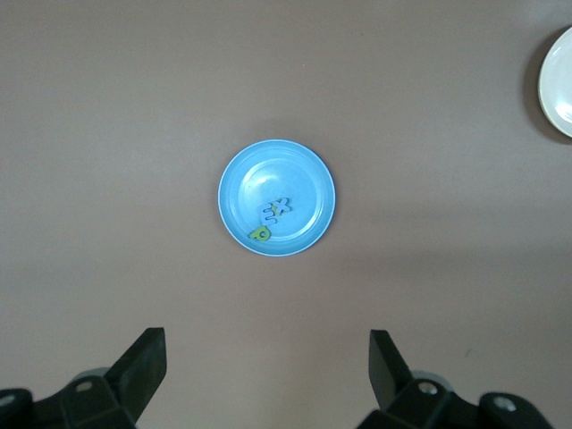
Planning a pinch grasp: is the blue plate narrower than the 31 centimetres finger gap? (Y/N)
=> Y
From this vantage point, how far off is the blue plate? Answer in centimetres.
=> approx. 60.6 centimetres
